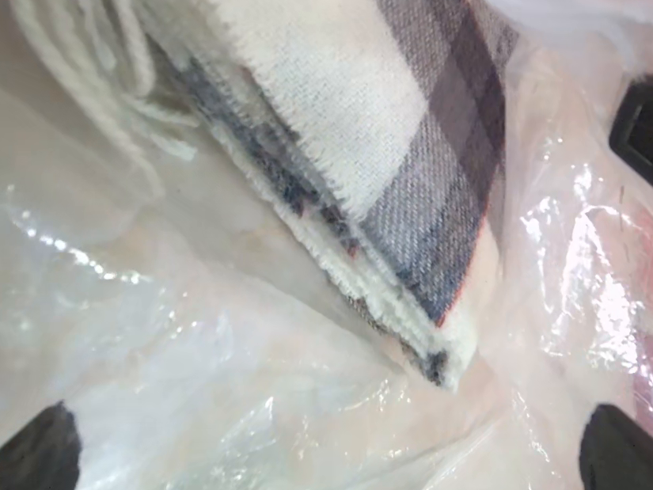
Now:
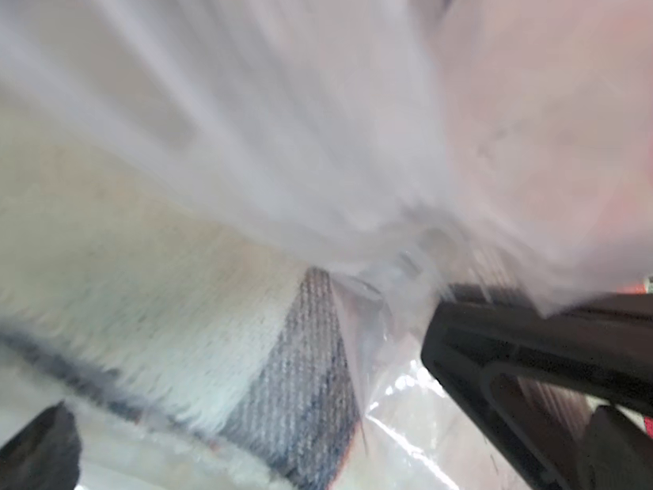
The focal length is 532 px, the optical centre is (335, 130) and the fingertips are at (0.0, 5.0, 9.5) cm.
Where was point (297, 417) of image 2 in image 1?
[434, 215]
